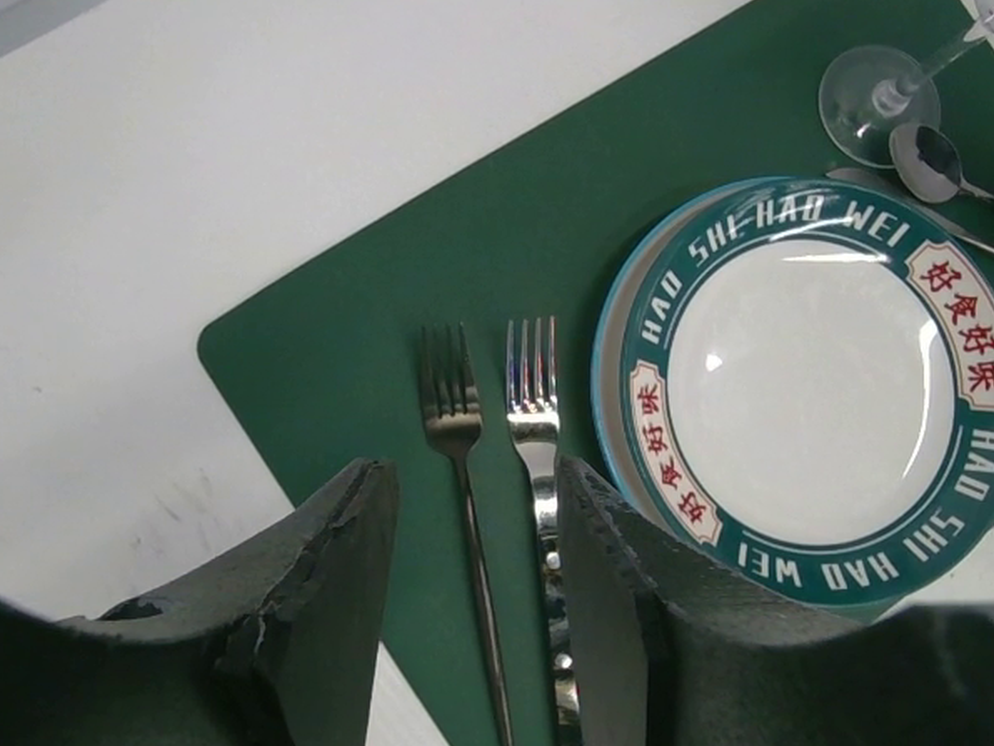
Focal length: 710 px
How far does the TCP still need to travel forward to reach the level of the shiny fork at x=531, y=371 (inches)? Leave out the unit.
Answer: 6.3
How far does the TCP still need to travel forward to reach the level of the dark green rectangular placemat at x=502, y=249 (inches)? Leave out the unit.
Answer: 8.3
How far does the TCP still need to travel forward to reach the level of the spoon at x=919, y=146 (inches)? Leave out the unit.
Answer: 10.7
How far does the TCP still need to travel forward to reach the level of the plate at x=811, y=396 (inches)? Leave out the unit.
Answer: 6.0
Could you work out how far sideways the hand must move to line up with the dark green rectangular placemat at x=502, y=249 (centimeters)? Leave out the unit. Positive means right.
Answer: +1.8
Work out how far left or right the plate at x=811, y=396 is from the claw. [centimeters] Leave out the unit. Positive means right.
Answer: +17.0
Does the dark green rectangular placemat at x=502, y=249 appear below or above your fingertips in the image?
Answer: above
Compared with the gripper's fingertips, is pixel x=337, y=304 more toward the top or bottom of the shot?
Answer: top
